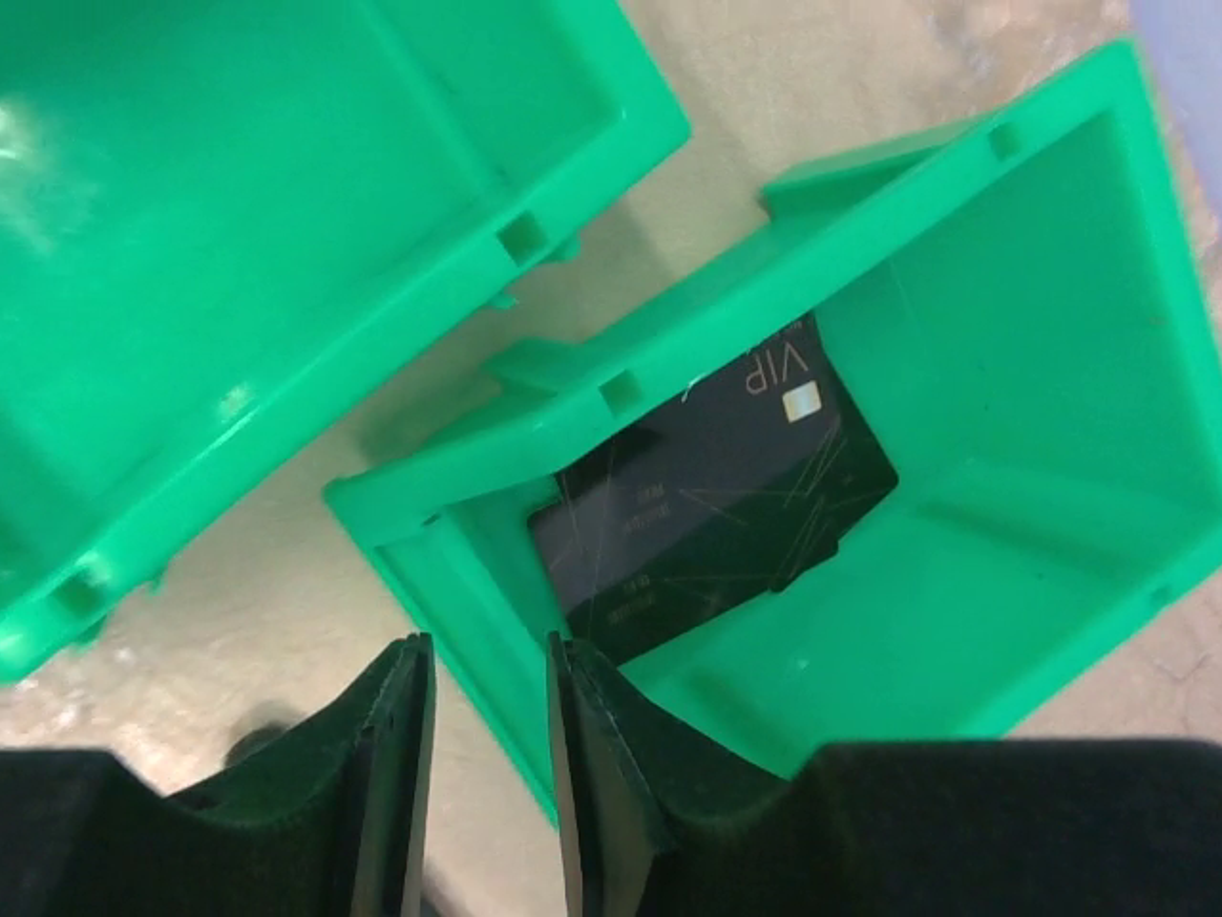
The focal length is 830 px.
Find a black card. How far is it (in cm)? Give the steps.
Location: (711, 488)
Opposite edges: (557, 598), (857, 412)
Size in the image = sqrt((857 - 557)^2 + (598 - 412)^2) = 353 px
Physical size: about 10.5 cm
Depth = focal length * physical size / size in the image = 830 * 10.5 / 353 = 24.7 cm
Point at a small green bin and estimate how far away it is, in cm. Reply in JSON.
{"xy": [1131, 287], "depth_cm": 17.8}
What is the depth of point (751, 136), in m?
0.224
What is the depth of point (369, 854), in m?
0.075
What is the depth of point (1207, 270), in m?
0.275
